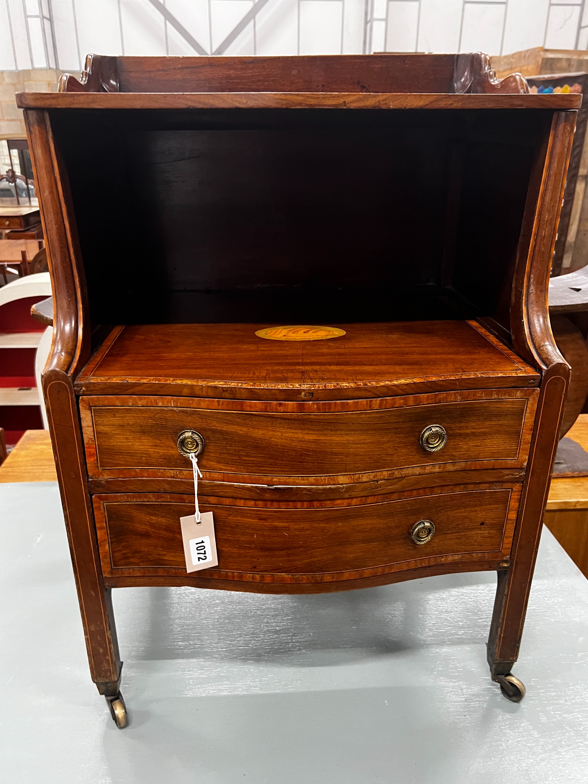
Prompt: The length of the upper drawer at (306, 437) is what? Answer in cm. Roughly is fine. Leave out the unit.
Response: 43

Prompt: Is the lower drawer at (306, 535) bigger than the auction lot tag at (199, 542), or the other way around?
Response: lower drawer

Prompt: Can you estimate how wide the auction lot tag at (199, 542) actually is? Answer in cm. Roughly is fine. Leave out the unit.
Response: 3

Prompt: Give me the depth of the auction lot tag at (199, 542). Answer in cm. Roughly is fine. Leave out the unit.
Response: 89

